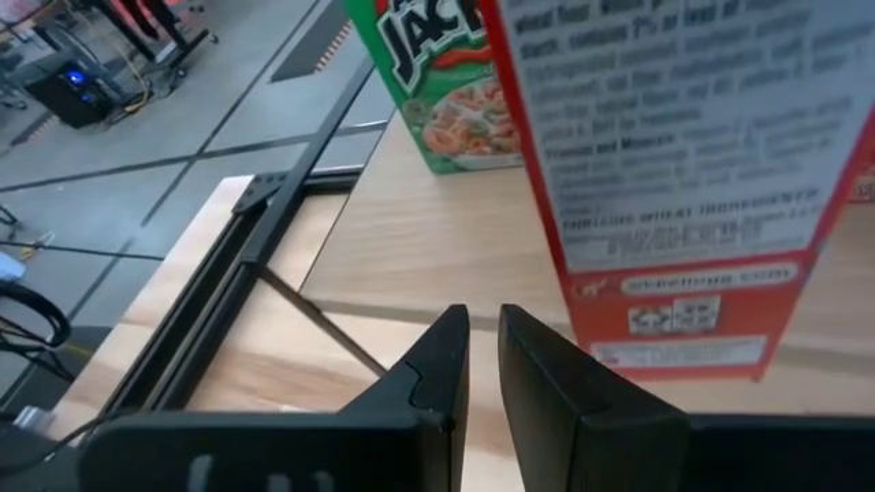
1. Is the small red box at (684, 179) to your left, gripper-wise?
no
